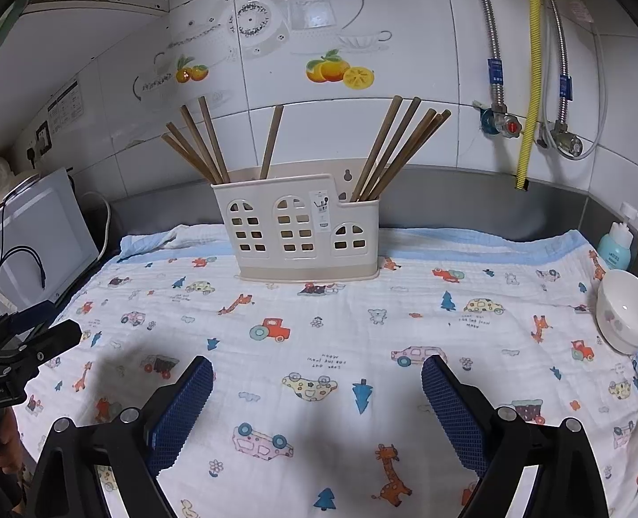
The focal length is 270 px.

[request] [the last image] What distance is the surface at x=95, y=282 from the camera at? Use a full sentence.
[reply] Looking through the camera, the surface at x=95, y=282 is about 41.8 centimetres away.
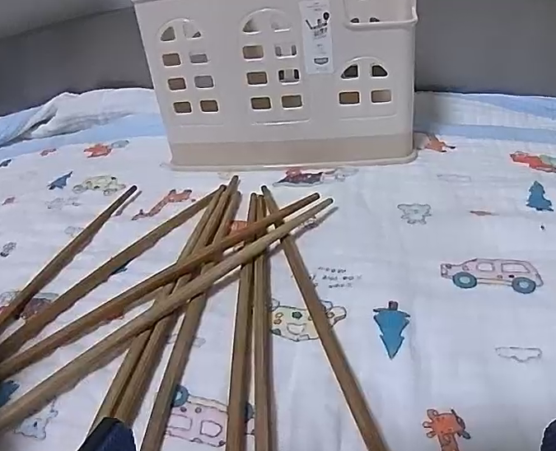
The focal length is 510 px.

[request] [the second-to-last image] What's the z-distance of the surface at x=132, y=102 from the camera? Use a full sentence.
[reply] The depth at the surface at x=132, y=102 is 37.5 centimetres.
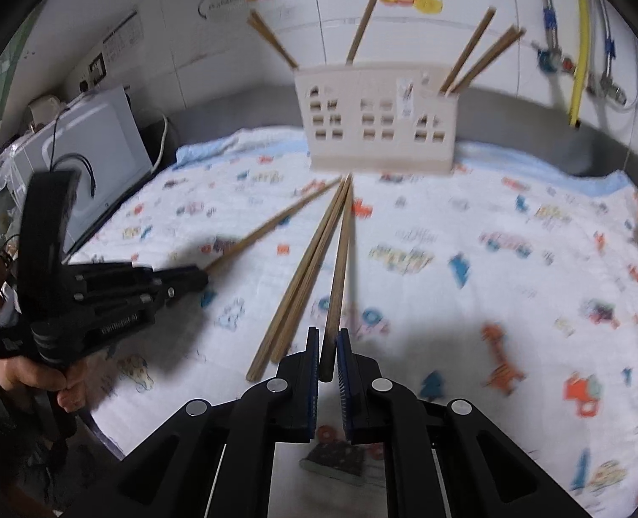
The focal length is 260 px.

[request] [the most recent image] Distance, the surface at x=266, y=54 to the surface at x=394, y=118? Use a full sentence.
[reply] A string stretched from the surface at x=266, y=54 to the surface at x=394, y=118 would measure 29.2 centimetres.
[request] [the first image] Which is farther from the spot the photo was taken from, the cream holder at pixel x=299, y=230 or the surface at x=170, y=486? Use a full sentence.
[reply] Between the cream holder at pixel x=299, y=230 and the surface at x=170, y=486, the more distant from the lens is the cream holder at pixel x=299, y=230.
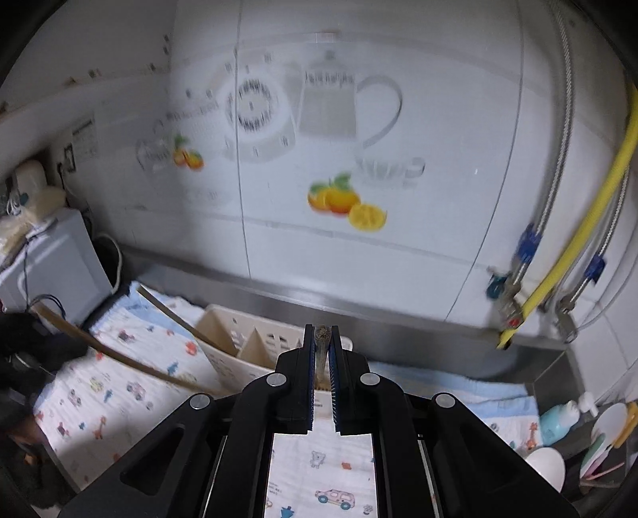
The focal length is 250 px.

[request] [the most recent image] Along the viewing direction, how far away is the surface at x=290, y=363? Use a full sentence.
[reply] Along the camera's viewing axis, the surface at x=290, y=363 is 9.4 centimetres out.
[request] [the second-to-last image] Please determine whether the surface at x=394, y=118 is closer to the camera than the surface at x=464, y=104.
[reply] Yes
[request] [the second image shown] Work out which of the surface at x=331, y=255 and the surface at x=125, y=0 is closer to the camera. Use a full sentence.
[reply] Looking at the surface at x=331, y=255 and the surface at x=125, y=0, the camera sits closer to the surface at x=331, y=255.
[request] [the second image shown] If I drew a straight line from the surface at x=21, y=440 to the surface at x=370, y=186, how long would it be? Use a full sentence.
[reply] The segment joining the surface at x=21, y=440 and the surface at x=370, y=186 has a length of 26.4 centimetres.
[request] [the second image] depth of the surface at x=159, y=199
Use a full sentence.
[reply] The surface at x=159, y=199 lies at roughly 36.3 centimetres from the camera.
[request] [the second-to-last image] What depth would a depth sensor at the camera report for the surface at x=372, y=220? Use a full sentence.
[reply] The surface at x=372, y=220 has a depth from the camera of 24.1 centimetres.
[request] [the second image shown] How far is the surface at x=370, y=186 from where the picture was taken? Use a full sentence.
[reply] The surface at x=370, y=186 lies at roughly 34.1 centimetres from the camera.
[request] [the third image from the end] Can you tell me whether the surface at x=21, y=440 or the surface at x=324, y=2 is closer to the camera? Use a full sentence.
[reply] When the surface at x=21, y=440 and the surface at x=324, y=2 are compared by distance to the camera, the closer is the surface at x=21, y=440.
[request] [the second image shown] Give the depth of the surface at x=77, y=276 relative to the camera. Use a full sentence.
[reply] Judging by eye, the surface at x=77, y=276 is 30.1 centimetres from the camera.
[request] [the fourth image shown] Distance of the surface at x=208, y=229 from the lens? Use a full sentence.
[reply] The surface at x=208, y=229 lies at roughly 37.1 centimetres from the camera.
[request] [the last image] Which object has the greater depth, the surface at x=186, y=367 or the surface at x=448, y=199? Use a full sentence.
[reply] When the surface at x=186, y=367 and the surface at x=448, y=199 are compared by camera distance, the farther is the surface at x=186, y=367.
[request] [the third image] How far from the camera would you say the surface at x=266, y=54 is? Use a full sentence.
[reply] The surface at x=266, y=54 has a depth from the camera of 35.2 centimetres.
